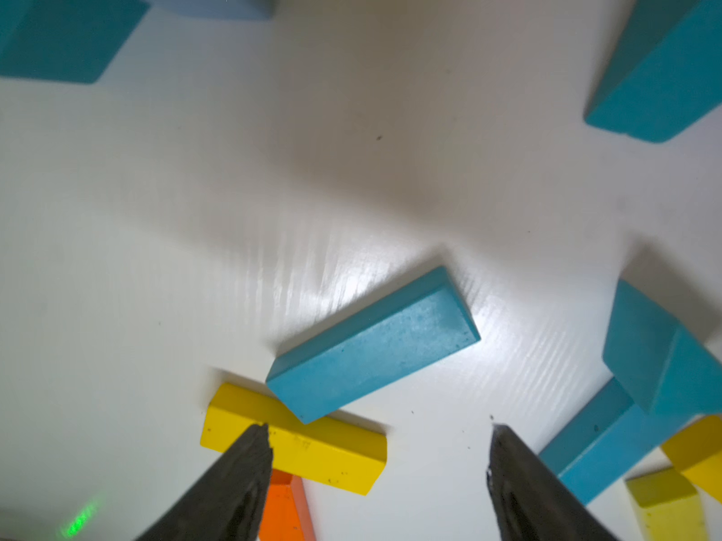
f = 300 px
Which is the closer of the two, the point at (672,472) or the point at (272,33)? Format: JSON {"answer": "point at (272,33)"}
Tell me if the point at (592,30) is beyond 2.4 inches from the camera. Format: JSON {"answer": true}
Give the depth of the point at (393,403) relative to the camera. In inches, please. Format: JSON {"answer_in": 6.0}
distance camera the point at (539,80)
In inches, please. Format: JSON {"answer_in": 3.6}
Distance between the point at (393,403) and the point at (272,33) please
In inches, please. Format: JSON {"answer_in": 5.9}
